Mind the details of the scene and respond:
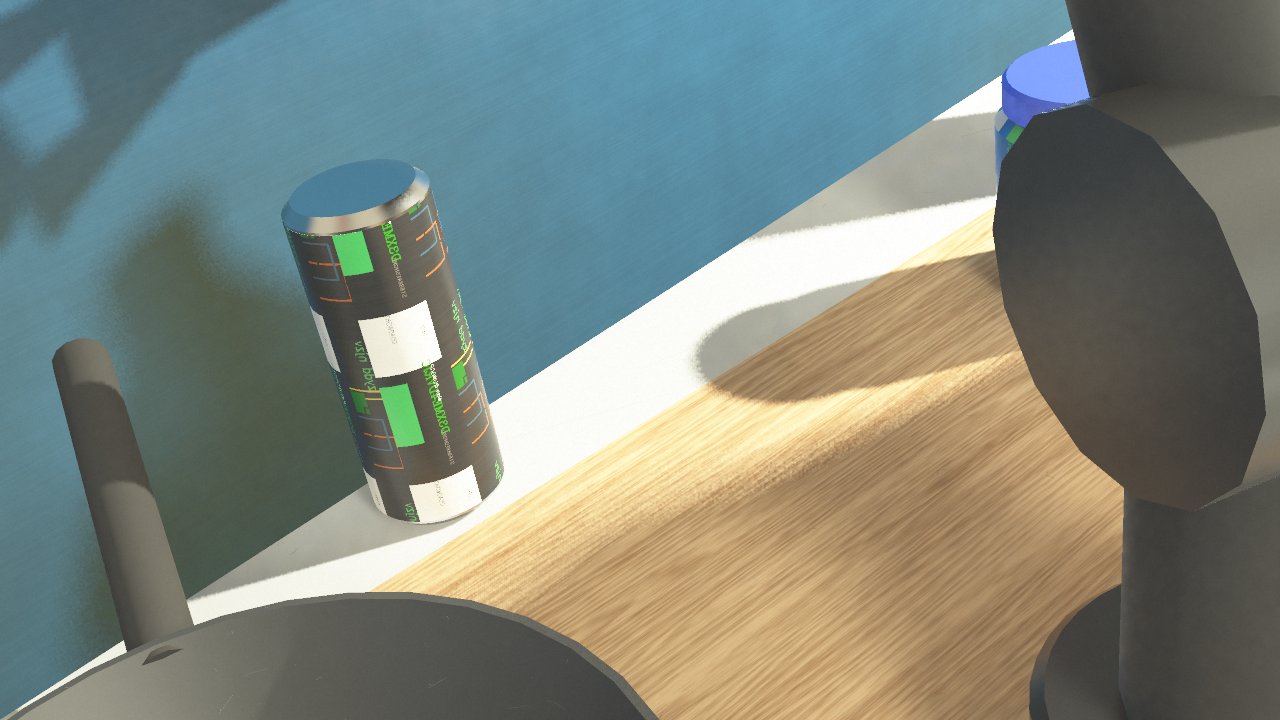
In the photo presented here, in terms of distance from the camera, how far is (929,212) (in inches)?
27.28

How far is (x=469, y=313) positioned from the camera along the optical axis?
92.8cm

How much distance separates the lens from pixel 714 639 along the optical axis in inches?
18.34

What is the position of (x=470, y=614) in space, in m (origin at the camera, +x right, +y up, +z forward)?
(-0.052, -0.078, 0.431)

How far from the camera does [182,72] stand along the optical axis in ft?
2.429

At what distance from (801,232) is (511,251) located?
0.293 m

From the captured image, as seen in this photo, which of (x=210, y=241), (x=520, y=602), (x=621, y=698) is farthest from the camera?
(x=210, y=241)

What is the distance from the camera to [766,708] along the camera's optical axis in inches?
17.20

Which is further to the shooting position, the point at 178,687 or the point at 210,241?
the point at 210,241

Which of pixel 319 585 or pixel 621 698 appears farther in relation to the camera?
pixel 319 585

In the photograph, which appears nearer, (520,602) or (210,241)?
(520,602)

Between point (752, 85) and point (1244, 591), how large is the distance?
79.5 centimetres

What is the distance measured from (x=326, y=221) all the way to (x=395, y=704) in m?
0.161

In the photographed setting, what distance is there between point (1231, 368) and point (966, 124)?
538 millimetres

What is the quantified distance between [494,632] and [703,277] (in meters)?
0.286

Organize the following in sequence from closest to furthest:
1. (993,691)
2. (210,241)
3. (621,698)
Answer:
(621,698)
(993,691)
(210,241)

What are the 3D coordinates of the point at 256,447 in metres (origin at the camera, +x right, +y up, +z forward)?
(-0.229, -0.052, 0.840)

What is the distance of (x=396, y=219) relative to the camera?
0.476m

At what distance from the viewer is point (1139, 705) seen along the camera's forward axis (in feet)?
1.169

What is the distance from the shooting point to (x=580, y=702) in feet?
1.327

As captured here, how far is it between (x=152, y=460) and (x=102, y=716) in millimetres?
382

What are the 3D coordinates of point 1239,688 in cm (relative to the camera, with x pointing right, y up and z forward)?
(13.8, -7.6, 32.4)

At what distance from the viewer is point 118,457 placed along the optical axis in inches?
19.93
